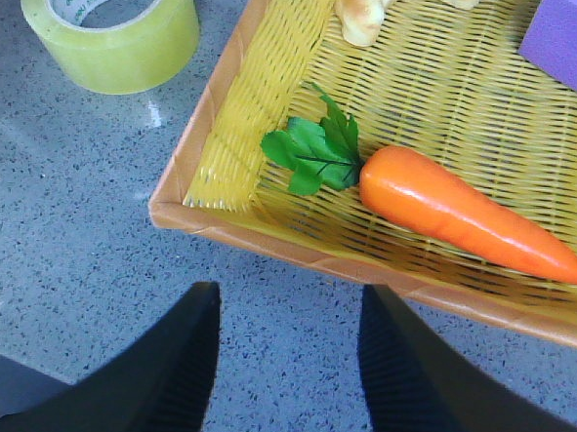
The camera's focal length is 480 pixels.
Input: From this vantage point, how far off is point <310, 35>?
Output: Around 0.329 metres.
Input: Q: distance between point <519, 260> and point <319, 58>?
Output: Around 0.186 metres.
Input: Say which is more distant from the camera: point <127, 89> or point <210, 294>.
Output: Point <127, 89>.
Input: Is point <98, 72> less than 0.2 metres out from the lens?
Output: No.
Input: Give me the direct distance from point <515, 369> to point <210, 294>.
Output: Around 0.228 metres.
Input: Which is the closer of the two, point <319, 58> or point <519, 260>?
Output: Point <519, 260>.
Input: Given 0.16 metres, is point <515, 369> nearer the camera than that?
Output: No.
